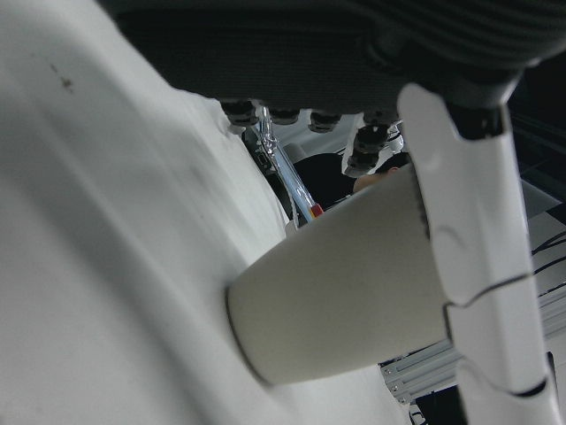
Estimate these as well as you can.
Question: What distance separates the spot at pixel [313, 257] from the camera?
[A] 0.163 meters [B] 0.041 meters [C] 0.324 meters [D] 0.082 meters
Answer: A

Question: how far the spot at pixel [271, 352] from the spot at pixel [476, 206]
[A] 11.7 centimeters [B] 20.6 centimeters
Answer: A

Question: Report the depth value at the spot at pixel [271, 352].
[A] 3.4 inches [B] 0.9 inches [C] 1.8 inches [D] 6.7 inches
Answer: D

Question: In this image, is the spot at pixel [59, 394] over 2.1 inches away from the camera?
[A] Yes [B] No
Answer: A

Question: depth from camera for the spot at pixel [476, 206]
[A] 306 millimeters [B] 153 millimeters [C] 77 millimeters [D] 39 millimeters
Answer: C

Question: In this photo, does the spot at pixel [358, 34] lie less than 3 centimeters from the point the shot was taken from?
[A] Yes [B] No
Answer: B

